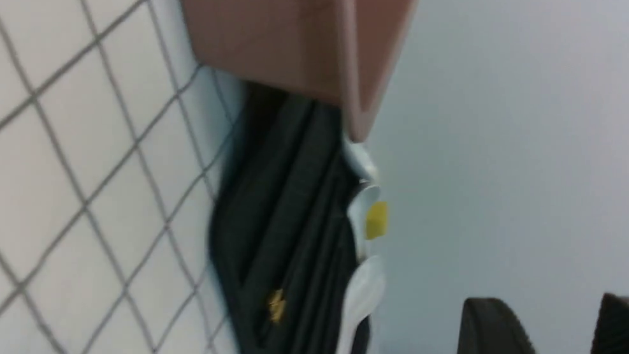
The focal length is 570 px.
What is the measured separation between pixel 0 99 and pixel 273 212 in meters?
0.228

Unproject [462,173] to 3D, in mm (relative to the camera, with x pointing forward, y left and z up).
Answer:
(715, -185, 5)

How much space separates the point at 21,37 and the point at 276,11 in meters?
0.102

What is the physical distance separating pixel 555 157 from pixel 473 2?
0.210 m

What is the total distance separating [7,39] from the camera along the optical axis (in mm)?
177

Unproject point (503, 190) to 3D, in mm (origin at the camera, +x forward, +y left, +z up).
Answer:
(711, -236, -17)

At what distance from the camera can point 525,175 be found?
0.691m

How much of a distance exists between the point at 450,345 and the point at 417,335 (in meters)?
0.055

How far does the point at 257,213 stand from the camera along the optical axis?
367mm

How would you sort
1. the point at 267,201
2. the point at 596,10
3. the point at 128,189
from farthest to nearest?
the point at 596,10 → the point at 267,201 → the point at 128,189

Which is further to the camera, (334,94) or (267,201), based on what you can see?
(267,201)

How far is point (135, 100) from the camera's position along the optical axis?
0.242 m

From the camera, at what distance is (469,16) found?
59.4 centimetres

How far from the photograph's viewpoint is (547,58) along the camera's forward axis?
597 millimetres

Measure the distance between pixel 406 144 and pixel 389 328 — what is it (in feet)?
1.196

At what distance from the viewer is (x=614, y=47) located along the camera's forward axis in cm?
57.2

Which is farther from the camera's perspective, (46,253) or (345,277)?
(345,277)

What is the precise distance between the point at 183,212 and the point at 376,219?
0.415m

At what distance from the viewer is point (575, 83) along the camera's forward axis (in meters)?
0.605

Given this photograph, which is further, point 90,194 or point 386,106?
point 386,106

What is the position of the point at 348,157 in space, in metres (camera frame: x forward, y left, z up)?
(0.582, -0.034, 0.020)

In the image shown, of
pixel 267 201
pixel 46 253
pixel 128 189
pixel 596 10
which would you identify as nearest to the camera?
pixel 46 253

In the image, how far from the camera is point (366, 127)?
27.6cm
